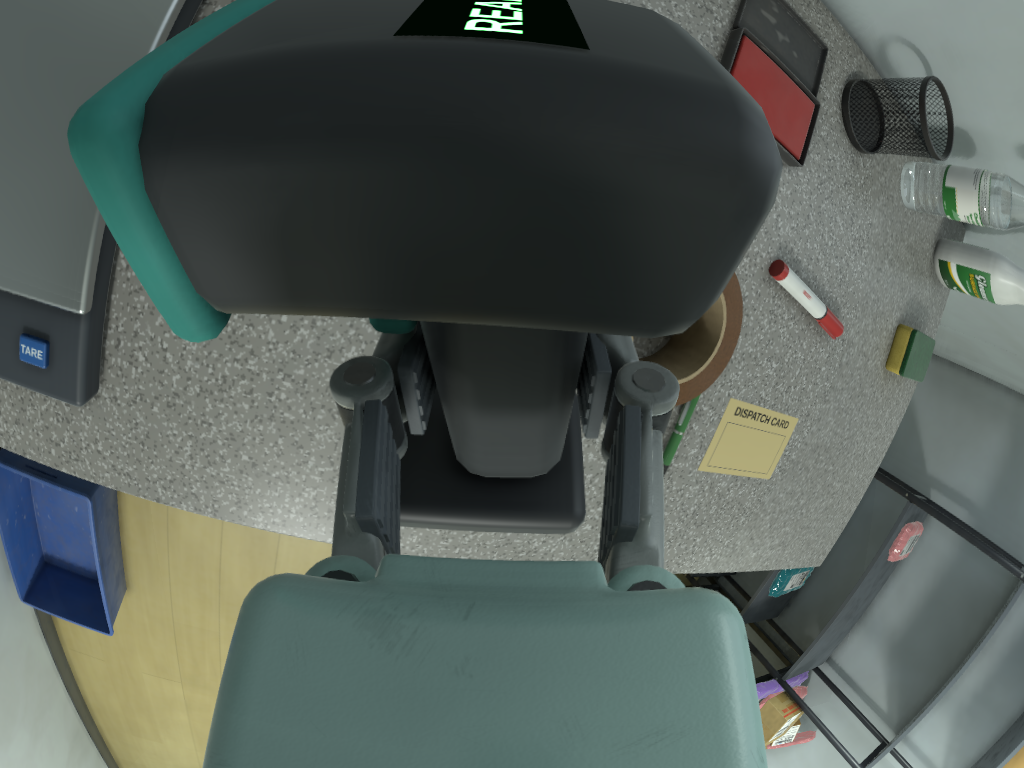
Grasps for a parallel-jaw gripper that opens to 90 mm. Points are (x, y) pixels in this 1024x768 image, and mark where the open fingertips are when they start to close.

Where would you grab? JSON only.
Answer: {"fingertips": [[798, 318], [813, 285]]}

